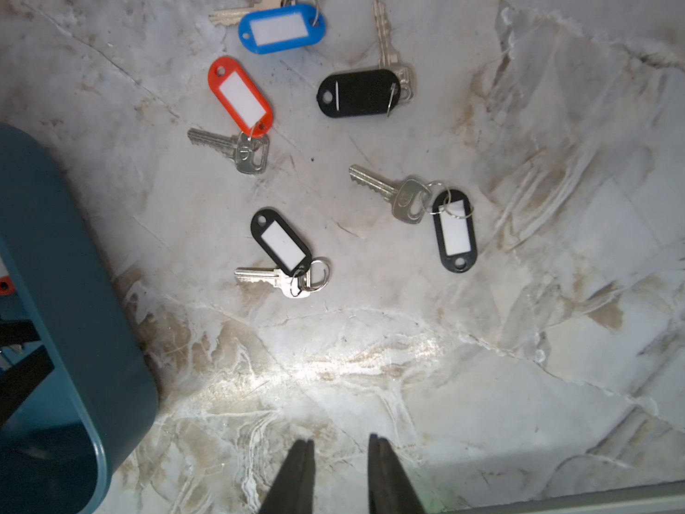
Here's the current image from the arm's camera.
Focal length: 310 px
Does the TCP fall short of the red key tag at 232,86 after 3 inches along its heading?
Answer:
yes
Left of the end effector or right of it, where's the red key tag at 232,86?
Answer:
Left, that's it.
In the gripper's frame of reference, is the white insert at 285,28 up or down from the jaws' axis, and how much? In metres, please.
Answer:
The gripper's vertical error to the white insert at 285,28, expressed in its own frame, is 0.126 metres up.
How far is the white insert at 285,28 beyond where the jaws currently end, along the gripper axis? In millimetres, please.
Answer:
Close to 151 millimetres.
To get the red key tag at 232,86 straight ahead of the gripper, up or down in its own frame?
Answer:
For pointing at the red key tag at 232,86, the required vertical shift in the gripper frame is up.
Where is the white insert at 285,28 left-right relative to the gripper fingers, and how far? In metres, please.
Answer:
Roughly 0.034 metres left for the white insert at 285,28.
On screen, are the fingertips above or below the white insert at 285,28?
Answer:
The fingertips appear below the white insert at 285,28 in the shot.
